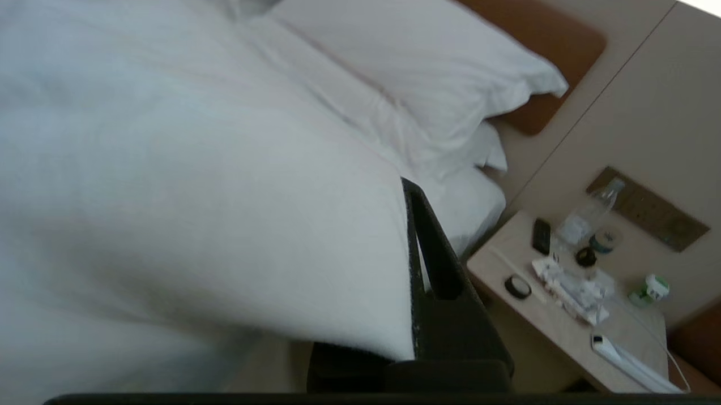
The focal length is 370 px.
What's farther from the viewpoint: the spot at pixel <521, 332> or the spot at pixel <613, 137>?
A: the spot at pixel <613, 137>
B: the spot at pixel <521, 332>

A

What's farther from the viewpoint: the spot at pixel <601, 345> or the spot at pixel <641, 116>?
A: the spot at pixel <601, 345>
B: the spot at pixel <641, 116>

B

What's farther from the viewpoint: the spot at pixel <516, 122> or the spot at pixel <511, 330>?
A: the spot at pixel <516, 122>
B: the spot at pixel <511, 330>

A

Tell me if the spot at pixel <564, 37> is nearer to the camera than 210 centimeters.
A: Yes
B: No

A

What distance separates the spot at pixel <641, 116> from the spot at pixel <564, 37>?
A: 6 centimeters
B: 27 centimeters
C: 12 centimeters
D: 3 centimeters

B

